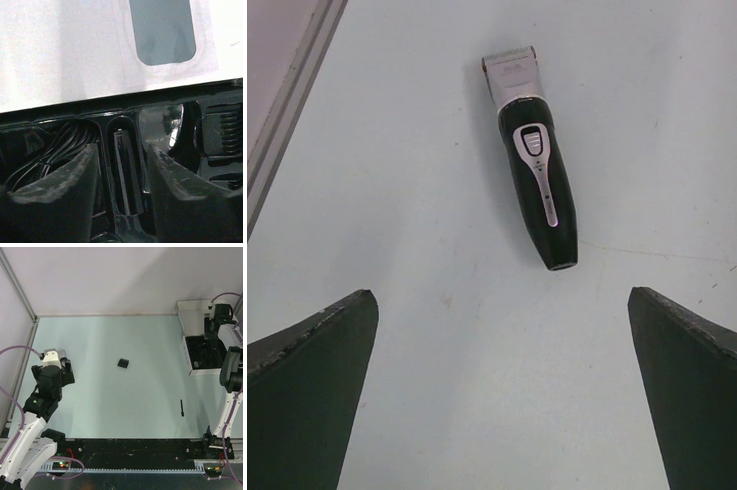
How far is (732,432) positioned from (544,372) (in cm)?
22.6

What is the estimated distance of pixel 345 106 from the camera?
14.99 inches

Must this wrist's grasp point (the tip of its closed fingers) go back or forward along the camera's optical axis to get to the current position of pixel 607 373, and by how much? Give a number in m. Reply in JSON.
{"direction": "forward", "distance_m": 0.146}

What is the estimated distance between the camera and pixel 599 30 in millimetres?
375

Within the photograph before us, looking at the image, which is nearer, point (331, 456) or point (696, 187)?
point (331, 456)

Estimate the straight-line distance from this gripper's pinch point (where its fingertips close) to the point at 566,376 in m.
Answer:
0.171

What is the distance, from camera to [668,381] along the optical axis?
4.43 inches

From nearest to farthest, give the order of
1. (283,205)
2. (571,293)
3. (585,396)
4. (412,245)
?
(585,396) → (571,293) → (412,245) → (283,205)

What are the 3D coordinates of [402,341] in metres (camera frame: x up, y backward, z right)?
(-0.069, -0.317, -0.064)

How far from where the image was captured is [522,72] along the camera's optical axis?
0.335m

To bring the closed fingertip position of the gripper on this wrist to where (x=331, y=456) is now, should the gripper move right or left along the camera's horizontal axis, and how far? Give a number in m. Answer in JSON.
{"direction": "left", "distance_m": 0.044}

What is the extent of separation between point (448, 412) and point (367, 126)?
0.238m

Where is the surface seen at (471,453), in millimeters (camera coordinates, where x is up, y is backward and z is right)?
(-138, -290, -14)

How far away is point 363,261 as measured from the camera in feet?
1.109

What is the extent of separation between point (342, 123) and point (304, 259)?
4.72 inches

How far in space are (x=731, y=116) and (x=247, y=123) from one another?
0.427 m

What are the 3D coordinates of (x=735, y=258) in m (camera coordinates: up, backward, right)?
(-0.010, -0.307, 0.174)

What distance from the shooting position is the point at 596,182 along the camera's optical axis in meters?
0.335

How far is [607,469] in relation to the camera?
0.278 meters

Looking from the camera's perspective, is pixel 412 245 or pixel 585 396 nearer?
pixel 585 396

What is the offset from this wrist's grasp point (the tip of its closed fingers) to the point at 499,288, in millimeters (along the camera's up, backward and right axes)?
(-12, -171, 2)

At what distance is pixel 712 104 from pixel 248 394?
371 millimetres

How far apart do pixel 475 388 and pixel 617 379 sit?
0.097 m

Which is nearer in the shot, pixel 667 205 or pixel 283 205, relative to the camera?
pixel 667 205

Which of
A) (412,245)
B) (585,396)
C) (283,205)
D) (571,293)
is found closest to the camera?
(585,396)

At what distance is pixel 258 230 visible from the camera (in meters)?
0.355

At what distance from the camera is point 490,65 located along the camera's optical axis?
1.132 ft
